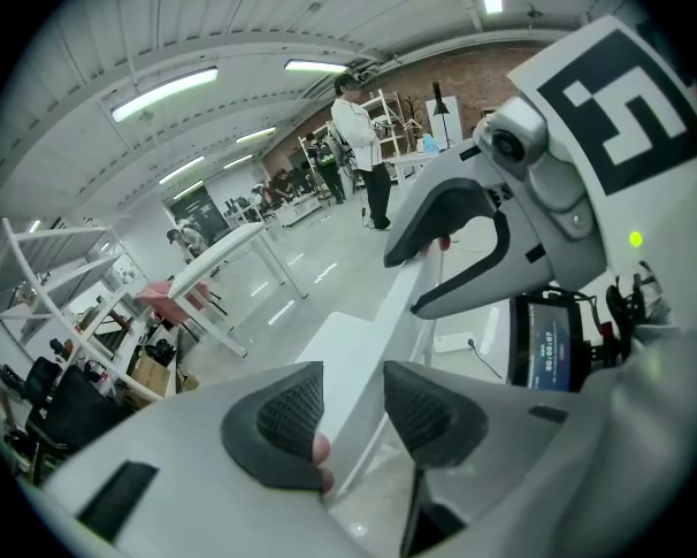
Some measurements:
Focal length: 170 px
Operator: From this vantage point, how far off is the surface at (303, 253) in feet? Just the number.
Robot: 7.9
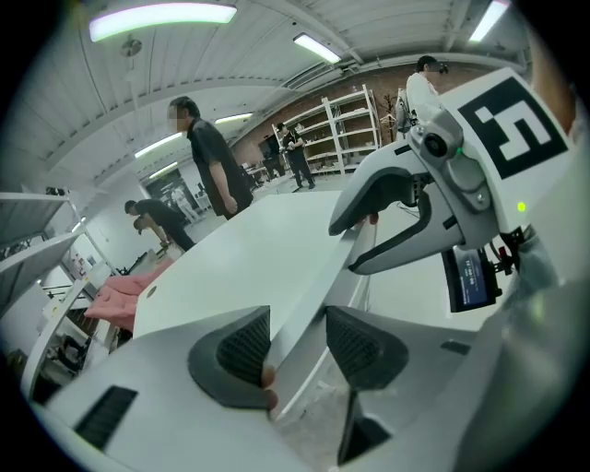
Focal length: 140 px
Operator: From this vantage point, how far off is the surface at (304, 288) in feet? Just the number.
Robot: 0.7
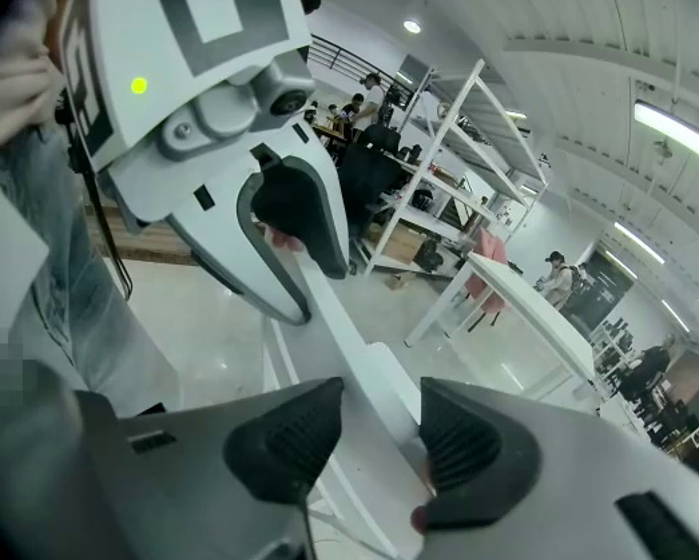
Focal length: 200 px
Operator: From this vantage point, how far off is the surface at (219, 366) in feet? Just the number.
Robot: 2.8
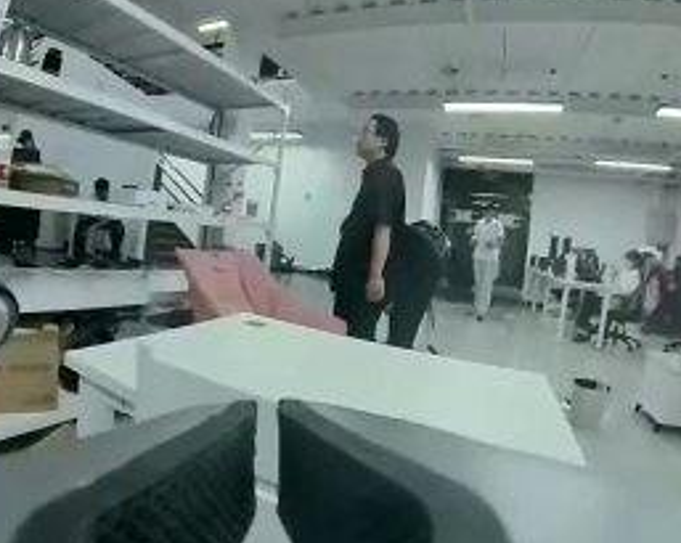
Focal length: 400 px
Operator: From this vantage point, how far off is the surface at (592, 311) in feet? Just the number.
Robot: 16.2
